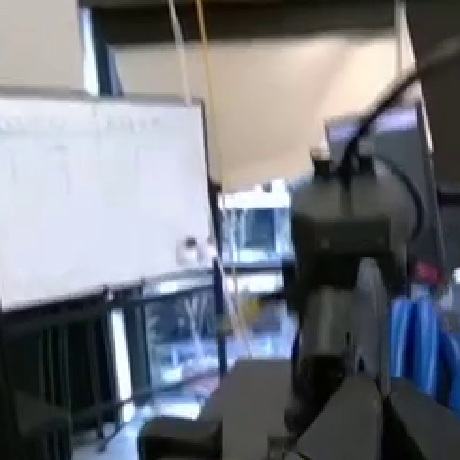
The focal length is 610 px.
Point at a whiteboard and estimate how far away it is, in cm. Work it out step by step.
Location: (92, 162)
Opposite edges: (84, 96), (111, 286)
Size in pixels = √((111 - 84)² + (286 - 96)²) = 192 px
Actual size ≈ 91.1 cm
Depth = focal length · actual size / size in pixels = 610 · 91.1 / 192 = 289.4 cm
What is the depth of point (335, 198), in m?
0.321
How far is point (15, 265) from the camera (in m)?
2.661
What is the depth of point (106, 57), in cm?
330.5
